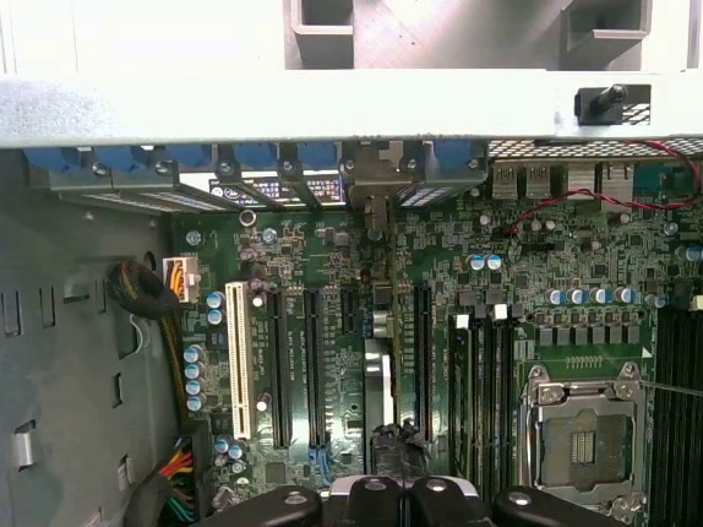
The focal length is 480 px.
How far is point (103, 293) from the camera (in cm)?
20.4
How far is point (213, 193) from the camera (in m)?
0.192
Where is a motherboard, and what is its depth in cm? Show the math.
Pixel: (474, 342)
Opposite edges: (185, 343), (659, 343)
Apparent size = 659 - 185 = 474 px
Physical size: about 27.4 cm
Depth = focal length * physical size / apparent size = 480 * 27.4 / 474 = 27.7 cm
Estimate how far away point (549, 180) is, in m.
0.254
